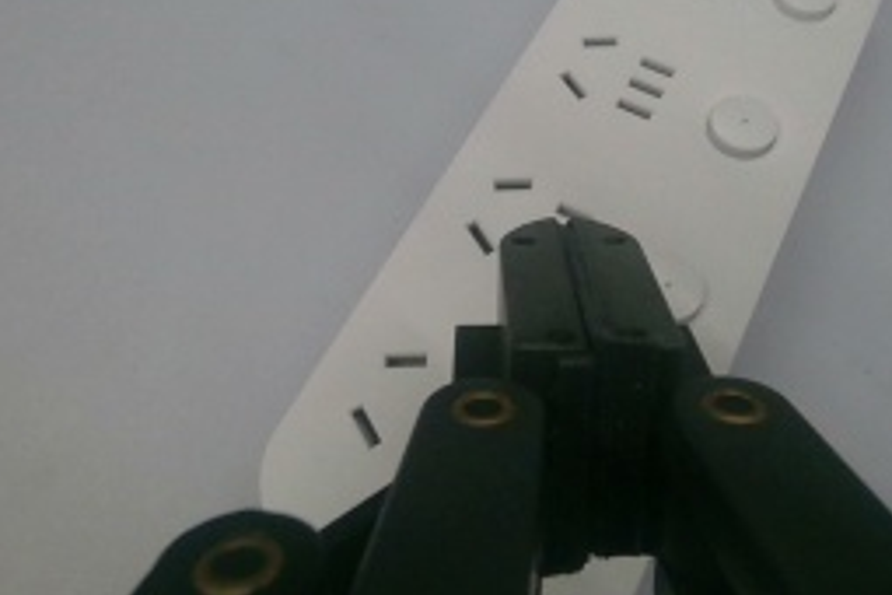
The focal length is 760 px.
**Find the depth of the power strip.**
The estimated depth of the power strip from the camera is 160 mm.

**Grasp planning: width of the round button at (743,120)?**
A gripper closing on the round button at (743,120) needs an opening of about 14 mm.

